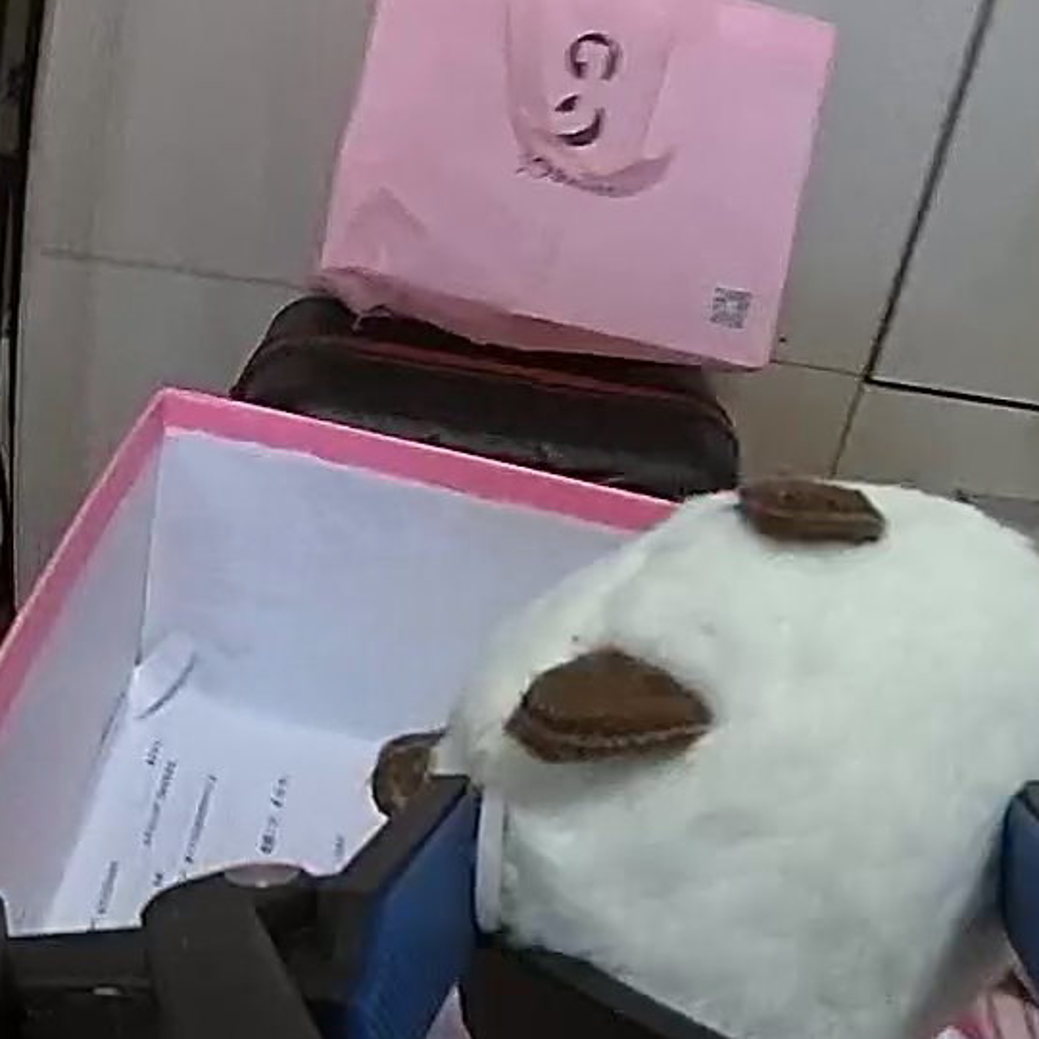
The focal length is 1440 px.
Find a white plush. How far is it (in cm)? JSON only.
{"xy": [786, 880], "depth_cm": 13.3}
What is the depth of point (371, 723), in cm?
42.9
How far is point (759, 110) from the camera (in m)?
0.977
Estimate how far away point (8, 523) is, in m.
1.139
